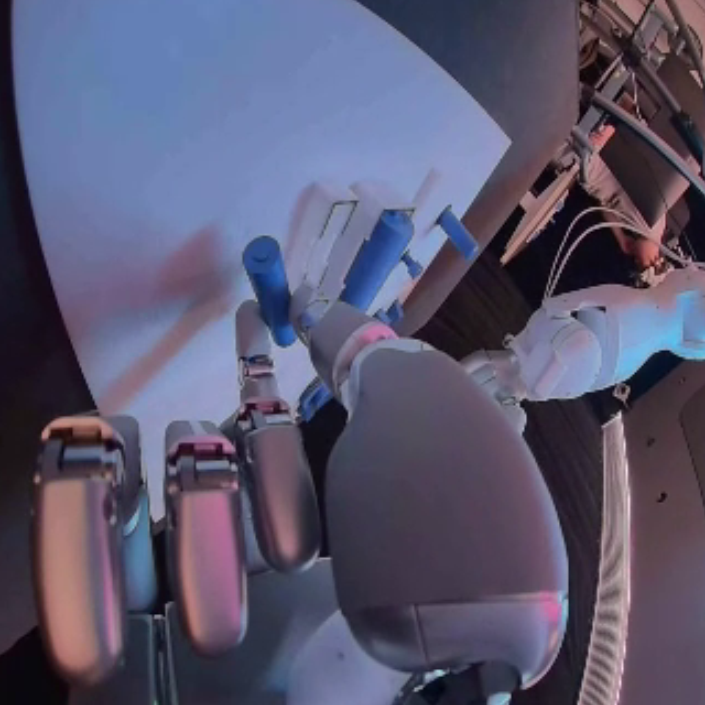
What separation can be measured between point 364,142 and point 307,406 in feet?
0.96

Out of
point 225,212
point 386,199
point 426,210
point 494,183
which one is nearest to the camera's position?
point 225,212

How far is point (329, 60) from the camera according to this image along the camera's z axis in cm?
9.1

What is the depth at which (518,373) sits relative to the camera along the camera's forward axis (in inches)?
14.10

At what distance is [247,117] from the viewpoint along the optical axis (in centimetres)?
8.4

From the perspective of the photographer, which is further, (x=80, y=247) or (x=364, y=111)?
(x=364, y=111)

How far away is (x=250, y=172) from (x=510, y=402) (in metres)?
0.38

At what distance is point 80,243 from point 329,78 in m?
0.10

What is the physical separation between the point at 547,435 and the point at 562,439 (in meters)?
0.24

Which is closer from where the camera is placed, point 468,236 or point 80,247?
point 80,247

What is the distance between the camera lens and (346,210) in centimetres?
14.0

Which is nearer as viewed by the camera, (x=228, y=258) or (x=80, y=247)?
(x=80, y=247)

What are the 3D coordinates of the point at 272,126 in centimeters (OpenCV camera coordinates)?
(-2.7, -6.5, 9.4)

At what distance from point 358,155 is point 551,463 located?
1969mm

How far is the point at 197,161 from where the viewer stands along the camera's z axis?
0.08 meters

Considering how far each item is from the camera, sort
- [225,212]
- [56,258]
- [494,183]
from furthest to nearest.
1. [494,183]
2. [225,212]
3. [56,258]

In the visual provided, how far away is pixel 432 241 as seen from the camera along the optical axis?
0.31m

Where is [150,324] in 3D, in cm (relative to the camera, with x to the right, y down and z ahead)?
(-8.4, -1.1, 10.8)

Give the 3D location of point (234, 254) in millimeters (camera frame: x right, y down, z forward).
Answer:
(-50, -35, 122)

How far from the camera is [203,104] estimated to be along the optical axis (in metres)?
0.07

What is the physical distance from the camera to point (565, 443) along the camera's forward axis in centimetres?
176.2

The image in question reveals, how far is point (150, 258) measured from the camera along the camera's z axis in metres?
0.09

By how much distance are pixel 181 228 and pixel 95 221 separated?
31 mm
